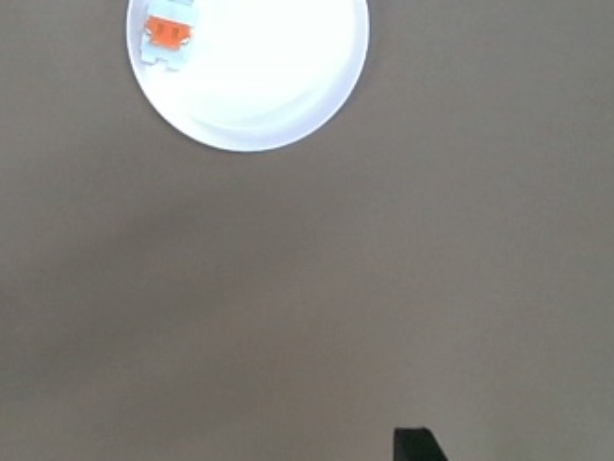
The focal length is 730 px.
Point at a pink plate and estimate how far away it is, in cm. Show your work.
Pixel: (271, 75)
Opposite edges: (125, 28), (368, 28)
Size in pixels = 368 − 125 = 243 px
Physical size ≈ 18.5 cm
Depth = focal length × physical size / size in pixels = 730 × 18.5 / 243 = 55.6 cm
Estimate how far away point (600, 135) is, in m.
0.578
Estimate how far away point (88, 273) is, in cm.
61.3
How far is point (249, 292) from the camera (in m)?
0.614
